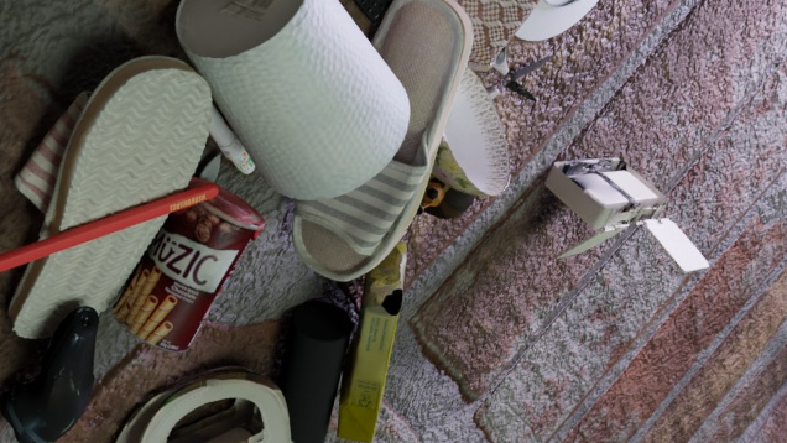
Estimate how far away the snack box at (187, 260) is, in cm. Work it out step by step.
Edge pixels: (233, 193), (141, 340)
Actual size: about 13.6 cm
Size in pixels = sqrt((233 - 141)^2 + (340 - 193)^2) = 173 px
Focal length: about 1140 px
Depth = focal length * actual size / size in pixels = 1140 * 13.6 / 173 = 89.6 cm
